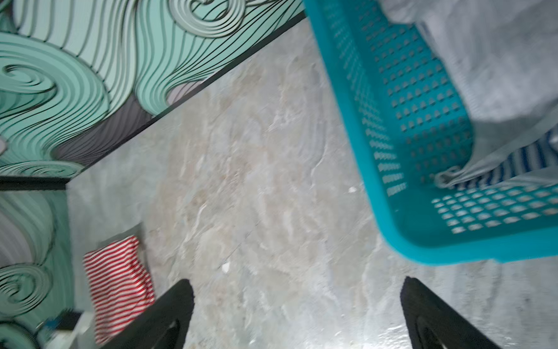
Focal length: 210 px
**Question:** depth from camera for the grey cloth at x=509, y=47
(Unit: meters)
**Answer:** 0.174 m.

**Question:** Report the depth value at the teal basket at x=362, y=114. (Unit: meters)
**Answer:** 0.191 m.

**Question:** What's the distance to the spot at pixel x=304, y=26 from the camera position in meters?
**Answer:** 0.317 m.

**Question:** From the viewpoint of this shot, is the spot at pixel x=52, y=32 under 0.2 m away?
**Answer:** Nope.

